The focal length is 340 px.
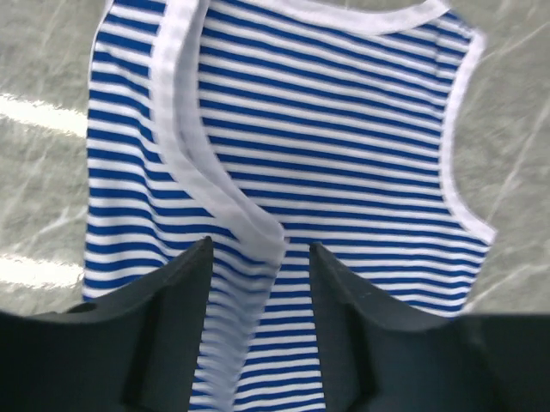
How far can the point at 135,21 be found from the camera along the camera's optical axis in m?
0.169

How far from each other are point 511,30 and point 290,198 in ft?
0.722

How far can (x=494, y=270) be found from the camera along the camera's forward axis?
29.9cm

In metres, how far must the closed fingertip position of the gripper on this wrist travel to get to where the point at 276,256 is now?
0.074

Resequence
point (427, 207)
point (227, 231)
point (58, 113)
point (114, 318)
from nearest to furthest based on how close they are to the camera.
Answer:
1. point (114, 318)
2. point (58, 113)
3. point (227, 231)
4. point (427, 207)

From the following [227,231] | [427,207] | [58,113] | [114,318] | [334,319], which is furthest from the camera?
[427,207]

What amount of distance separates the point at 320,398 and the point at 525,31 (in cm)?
32.8

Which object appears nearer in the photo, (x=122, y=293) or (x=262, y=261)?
(x=122, y=293)

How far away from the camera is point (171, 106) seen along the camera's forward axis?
0.600ft

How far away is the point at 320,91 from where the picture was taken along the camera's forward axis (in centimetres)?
21.3

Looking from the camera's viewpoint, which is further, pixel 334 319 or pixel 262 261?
pixel 262 261

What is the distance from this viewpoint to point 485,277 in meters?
0.297

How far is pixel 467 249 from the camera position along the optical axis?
27.6 centimetres

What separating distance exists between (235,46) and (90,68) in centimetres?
7.7

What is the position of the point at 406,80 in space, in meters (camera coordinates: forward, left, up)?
(0.231, -0.091, 0.089)

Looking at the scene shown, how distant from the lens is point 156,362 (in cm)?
8.0

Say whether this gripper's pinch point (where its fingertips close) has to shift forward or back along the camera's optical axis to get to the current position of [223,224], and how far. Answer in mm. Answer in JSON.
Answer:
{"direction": "forward", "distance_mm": 56}

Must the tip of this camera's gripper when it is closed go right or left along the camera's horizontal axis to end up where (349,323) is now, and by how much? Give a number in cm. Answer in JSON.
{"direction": "right", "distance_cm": 2.2}

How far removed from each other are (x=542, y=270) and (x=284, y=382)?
0.274 meters

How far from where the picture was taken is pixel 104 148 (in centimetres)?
17.5

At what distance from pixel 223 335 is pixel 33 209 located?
0.432 feet

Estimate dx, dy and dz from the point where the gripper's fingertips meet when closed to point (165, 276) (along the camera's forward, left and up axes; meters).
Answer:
(-0.051, 0.026, -0.002)

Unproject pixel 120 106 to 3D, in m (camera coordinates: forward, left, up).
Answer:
(0.174, 0.080, 0.053)

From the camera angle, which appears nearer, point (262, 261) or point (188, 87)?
point (188, 87)

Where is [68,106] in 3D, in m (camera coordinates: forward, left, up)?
(0.169, 0.104, 0.052)

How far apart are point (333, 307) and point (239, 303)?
0.462 ft

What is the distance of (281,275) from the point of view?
8.90 inches
